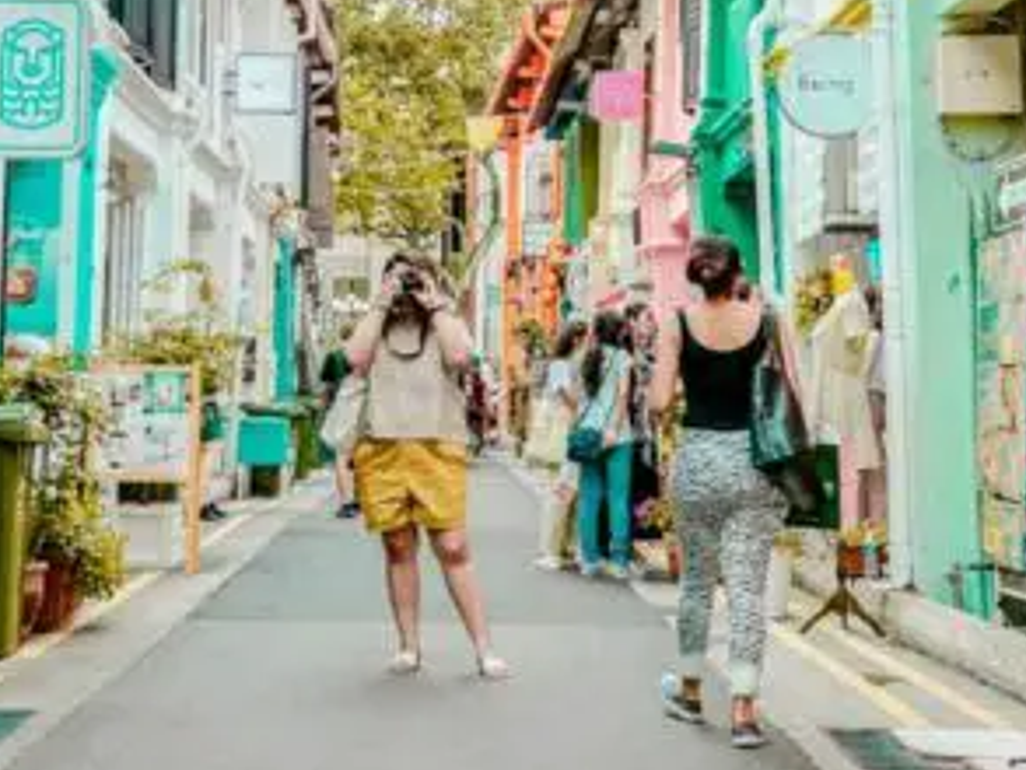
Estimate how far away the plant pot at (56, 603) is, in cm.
1026.6
